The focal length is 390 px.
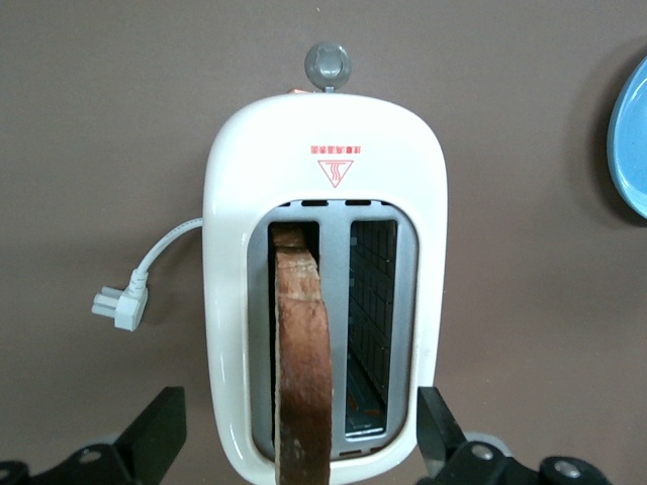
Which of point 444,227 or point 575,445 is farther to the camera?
point 575,445

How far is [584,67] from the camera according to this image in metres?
0.381

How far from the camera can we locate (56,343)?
33.4 cm

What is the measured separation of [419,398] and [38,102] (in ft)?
1.106

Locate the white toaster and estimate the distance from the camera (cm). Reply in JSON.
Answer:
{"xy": [233, 203], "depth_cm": 18.0}

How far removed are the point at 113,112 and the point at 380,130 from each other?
232mm

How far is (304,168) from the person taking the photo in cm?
18.4

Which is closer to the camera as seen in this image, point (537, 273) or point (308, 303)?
point (308, 303)

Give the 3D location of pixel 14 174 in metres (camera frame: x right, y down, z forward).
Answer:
(-0.242, -0.056, 0.301)

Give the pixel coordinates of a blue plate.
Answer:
(633, 141)

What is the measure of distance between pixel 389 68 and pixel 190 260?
0.243 meters

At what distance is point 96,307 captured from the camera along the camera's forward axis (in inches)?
12.69

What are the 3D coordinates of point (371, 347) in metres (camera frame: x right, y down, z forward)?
(0.027, 0.061, 0.240)

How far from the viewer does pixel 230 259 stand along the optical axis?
18.5 cm

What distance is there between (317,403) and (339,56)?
6.60 inches

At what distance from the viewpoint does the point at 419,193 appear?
0.659 feet

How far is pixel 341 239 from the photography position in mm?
202

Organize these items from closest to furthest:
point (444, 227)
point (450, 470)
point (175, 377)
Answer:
1. point (450, 470)
2. point (444, 227)
3. point (175, 377)

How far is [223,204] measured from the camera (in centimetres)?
18.0
